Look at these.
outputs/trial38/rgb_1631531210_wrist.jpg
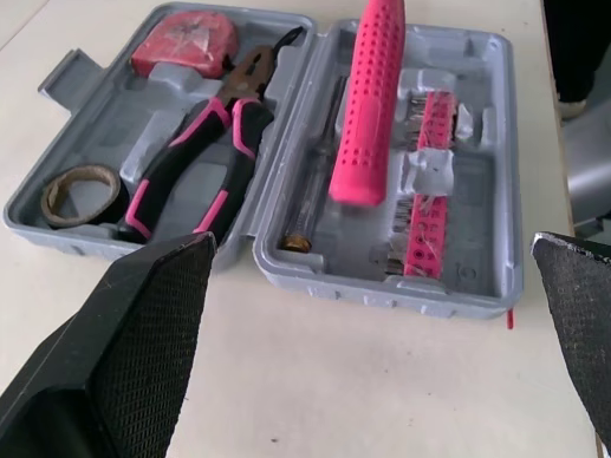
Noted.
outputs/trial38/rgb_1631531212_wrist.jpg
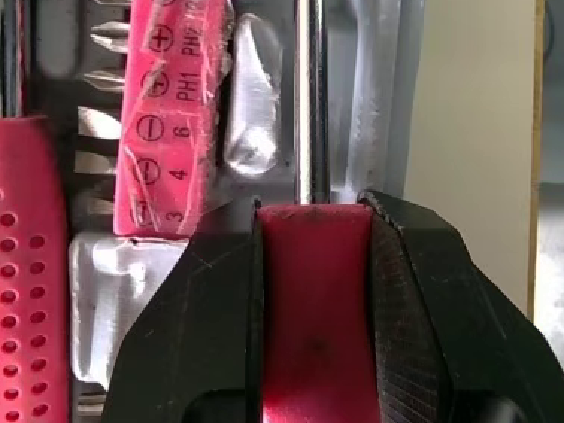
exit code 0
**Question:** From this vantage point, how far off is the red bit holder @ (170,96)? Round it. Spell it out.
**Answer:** ten centimetres

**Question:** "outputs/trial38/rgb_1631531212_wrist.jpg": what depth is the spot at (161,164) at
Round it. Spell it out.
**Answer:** ten centimetres

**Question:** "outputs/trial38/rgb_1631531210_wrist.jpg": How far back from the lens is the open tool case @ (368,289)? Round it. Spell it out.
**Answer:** twenty centimetres

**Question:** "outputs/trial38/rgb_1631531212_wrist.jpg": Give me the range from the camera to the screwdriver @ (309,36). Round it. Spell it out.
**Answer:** ten centimetres

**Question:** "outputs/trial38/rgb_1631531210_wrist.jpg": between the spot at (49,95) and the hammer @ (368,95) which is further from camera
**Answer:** the spot at (49,95)

